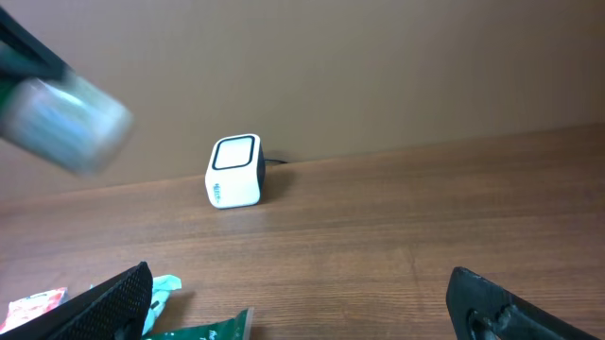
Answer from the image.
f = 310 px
the surface at [156, 66] distance to camera ... 58.1 cm
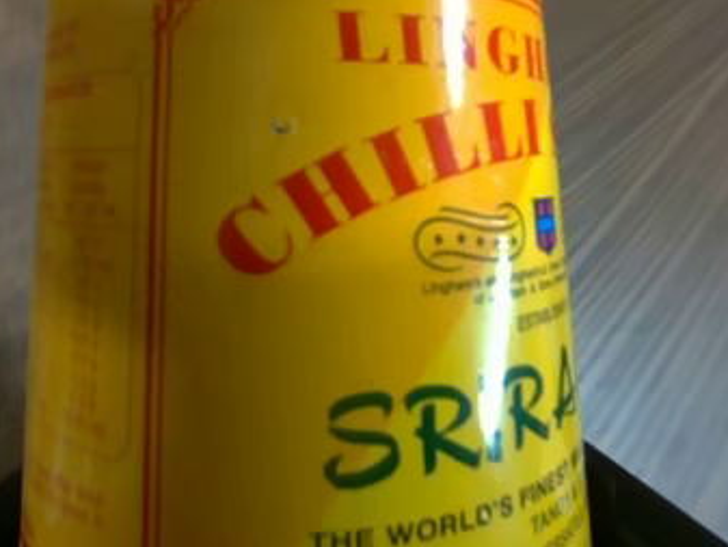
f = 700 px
the surface at [113, 275] distance to camera ... 6.0 cm
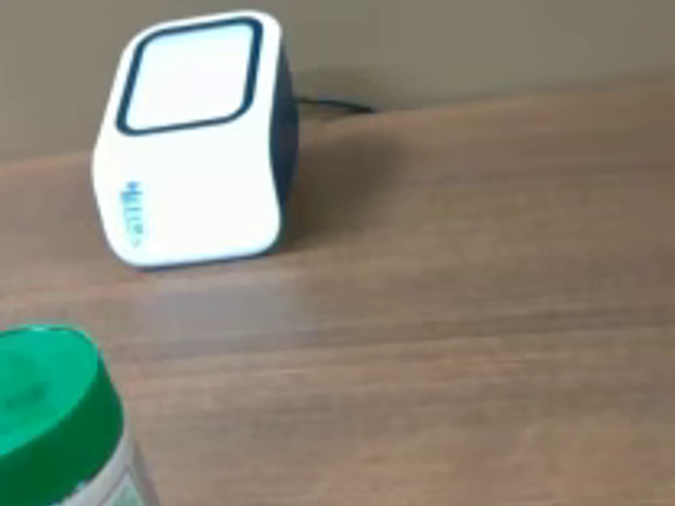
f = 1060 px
the surface at [417, 338] distance to camera ... 43.7 cm
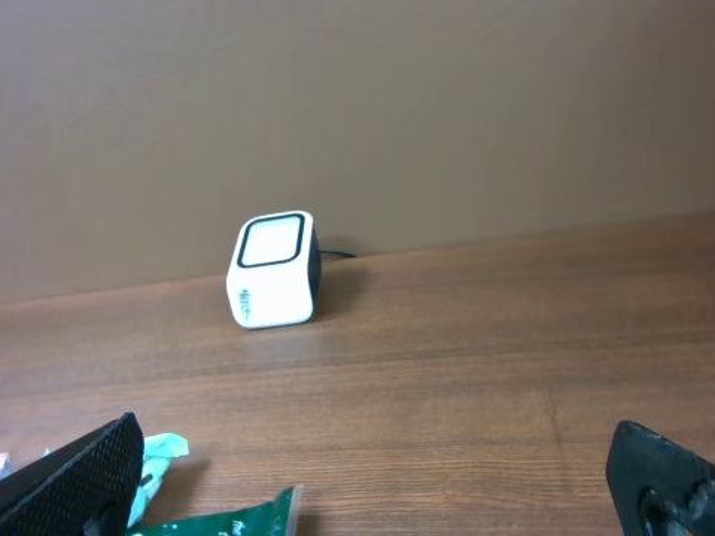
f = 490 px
the surface at [112, 419] distance to camera ... 43.2 cm
